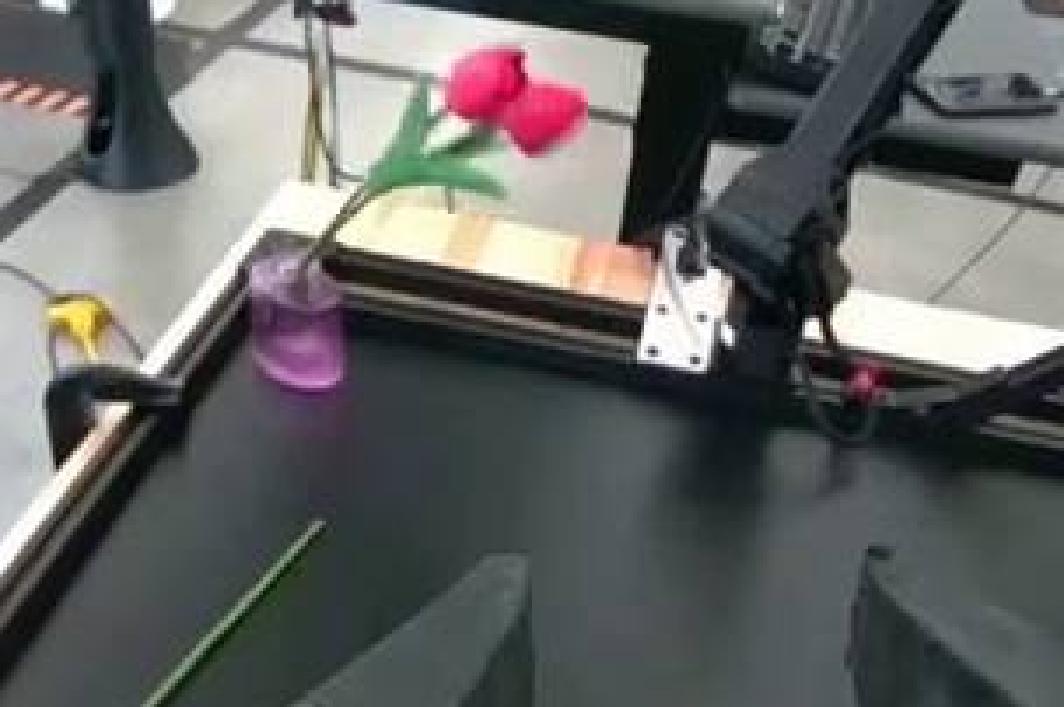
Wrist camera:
The segment joining the small purple vase located at <288, 292> and the green stem located at <211, 642> has a length of 24.2 centimetres.
The maximum extent of the small purple vase is roughly 9.3 centimetres.
The physical width of the small purple vase comes out to 5.7 centimetres.
